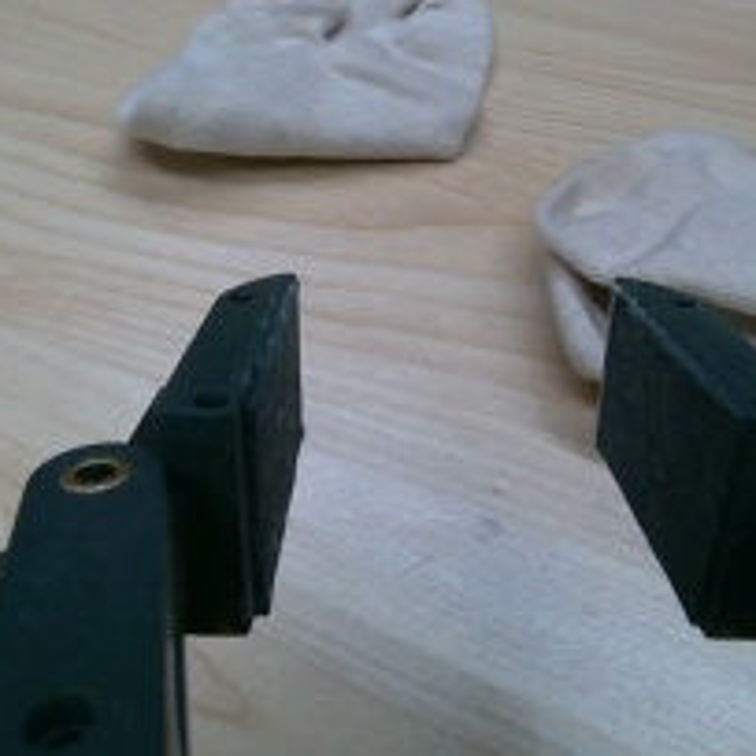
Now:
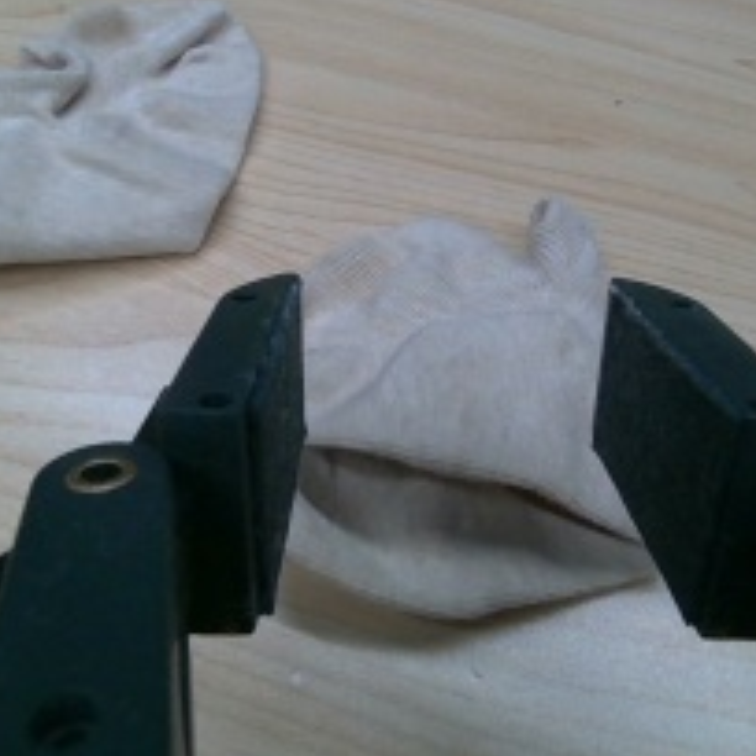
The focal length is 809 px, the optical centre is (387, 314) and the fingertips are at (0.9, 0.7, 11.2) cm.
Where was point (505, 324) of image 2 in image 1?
out of view
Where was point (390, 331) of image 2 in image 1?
[663, 211]
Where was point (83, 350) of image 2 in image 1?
[361, 231]
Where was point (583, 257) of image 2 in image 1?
out of view
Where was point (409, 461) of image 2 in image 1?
[716, 298]
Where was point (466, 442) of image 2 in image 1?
out of view
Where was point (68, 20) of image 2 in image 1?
out of view
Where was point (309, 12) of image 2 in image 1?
out of view
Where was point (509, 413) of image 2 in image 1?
out of view
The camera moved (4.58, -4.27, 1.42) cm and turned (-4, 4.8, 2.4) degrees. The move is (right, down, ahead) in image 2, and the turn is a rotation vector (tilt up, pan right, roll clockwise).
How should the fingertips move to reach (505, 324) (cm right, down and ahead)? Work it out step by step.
Match in image 1: out of view, so can't triangulate
Depth by eye ~ 16.9 cm
Right of the camera = (x - centre x) * depth / focal length = (505 - 387) * 16.9 / 809 = 2.5 cm
Down from the camera = (y - centre y) * depth / focal length = (324 - 314) * 16.9 / 809 = 0.2 cm
From the fingertips = (right, down, depth) - fingertips = (2.5, 0.2, 16.9) - (0.9, 0.7, 11.2) = (1.6, -0.5, 5.7) cm
Between the fingers? no
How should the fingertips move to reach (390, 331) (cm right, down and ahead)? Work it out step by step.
Match in image 1: (663, 211)
Lens distortion: small
With the camera's turn undone = (663, 211) rotated by (4, -4.8, -2.4) degrees = (586, 146)
Disparity in x = 586 - 390 = 196 px
Pixels from centre = 586 - 387 = 199 px
Depth = (focal length * move right - pixels from centre * move ahead) / disparity = (809 * 4.58 - 199 * 1.42) / 196 = (3705.22 - 282.58) / 196 = 3422.64 / 196 = 17.5 cm
Right of the camera = (x - centre x) * depth / focal length = (390 - 387) * 17.5 / 809 = 0.1 cm
Down from the camera = (y - centre y) * depth / focal length = (331 - 314) * 17.5 / 809 = 0.4 cm
From the fingertips = (right, down, depth) - fingertips = (0.1, 0.4, 17.5) - (0.9, 0.7, 11.2) = (-0.8, -0.3, 6.3) cm
Between the fingers? no
